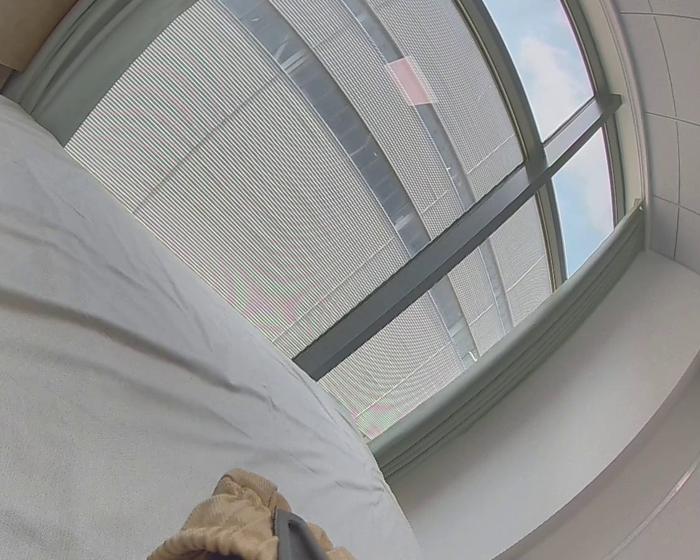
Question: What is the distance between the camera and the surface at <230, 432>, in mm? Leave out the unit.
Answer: 466

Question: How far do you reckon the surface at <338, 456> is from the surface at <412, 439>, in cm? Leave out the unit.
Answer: 103.8

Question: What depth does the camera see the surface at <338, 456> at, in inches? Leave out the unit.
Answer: 35.8

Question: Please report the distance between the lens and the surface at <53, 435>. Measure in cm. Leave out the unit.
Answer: 18.2

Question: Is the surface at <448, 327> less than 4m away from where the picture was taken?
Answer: Yes

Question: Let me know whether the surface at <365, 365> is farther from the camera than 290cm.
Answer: No

